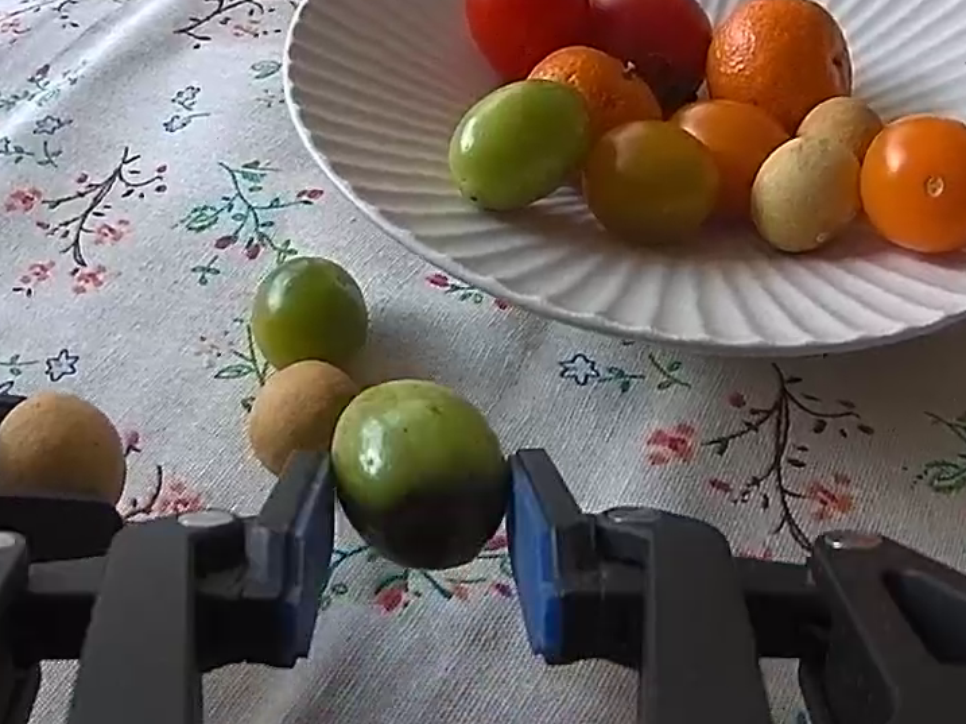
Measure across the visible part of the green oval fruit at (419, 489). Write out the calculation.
Real span ~ 2.7 cm
Edges: (419, 380), (419, 568)
Span in the image = 568 - 380 = 188 px
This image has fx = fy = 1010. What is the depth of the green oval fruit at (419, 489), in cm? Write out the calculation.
Depth = focal length * real span / span in the image = 1010 * 2.7 / 188 = 14.5 cm
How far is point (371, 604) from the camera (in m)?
0.183
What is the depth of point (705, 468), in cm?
19.5
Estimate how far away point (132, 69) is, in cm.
33.2
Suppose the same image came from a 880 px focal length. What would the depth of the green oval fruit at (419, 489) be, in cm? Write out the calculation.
Depth = focal length * real span / span in the image = 880 * 2.7 / 188 = 12.6 cm
